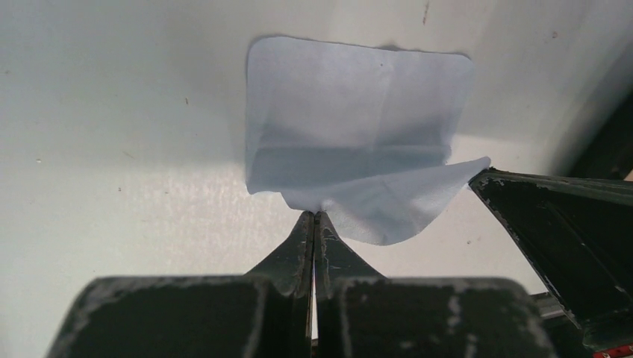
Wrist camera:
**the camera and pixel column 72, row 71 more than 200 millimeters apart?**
no

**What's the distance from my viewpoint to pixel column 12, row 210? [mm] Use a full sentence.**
From the lens, pixel column 12, row 210 is about 135 millimeters away.

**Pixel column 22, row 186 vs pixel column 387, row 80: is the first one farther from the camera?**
no

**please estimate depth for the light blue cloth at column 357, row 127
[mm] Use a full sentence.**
The light blue cloth at column 357, row 127 has a depth from the camera of 180 millimeters.

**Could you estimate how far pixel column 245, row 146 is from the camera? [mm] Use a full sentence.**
Pixel column 245, row 146 is at a depth of 161 millimeters.

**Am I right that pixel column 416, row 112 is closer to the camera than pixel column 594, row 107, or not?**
yes

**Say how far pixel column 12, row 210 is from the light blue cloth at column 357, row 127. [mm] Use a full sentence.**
The segment joining pixel column 12, row 210 and the light blue cloth at column 357, row 127 has a length of 165 millimeters.

